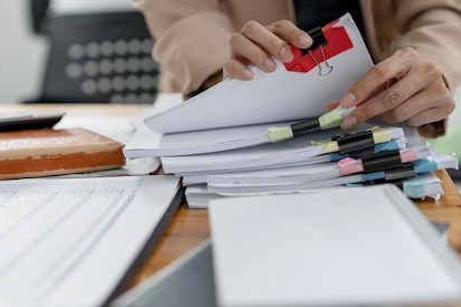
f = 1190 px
[request] What distance separates the brown book from the camera, in inches? Answer in a sentence.
[reply] Its depth is about 46.6 inches.
[request] Find the depth of the stack of documents located at <289, 164>. In inches, please. Tell me briefly.
[reply] Roughly 43.8 inches.
[request] Quick one: depth of the paper clip located at <319, 44>, in inches? Tell me briefly.
[reply] 45.9 inches, roughly.
[request] Guess how far the point at <176, 175> is from the lens. In inches, please. Answer in a sentence.
[reply] The depth is 45.0 inches.
[request] Find the depth of the point at <267, 104>. In inches, please. Tell me briefly.
[reply] Close to 47.3 inches.
